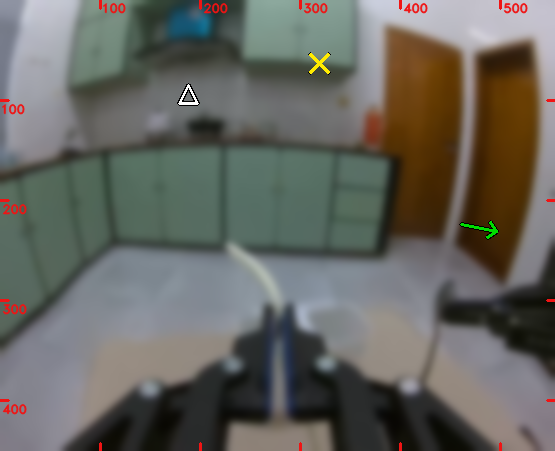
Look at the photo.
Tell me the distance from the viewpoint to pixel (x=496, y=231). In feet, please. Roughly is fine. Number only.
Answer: 6
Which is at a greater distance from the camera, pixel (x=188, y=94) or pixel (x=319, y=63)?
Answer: pixel (x=188, y=94)
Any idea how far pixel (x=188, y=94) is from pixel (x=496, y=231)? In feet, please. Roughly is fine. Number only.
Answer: 10
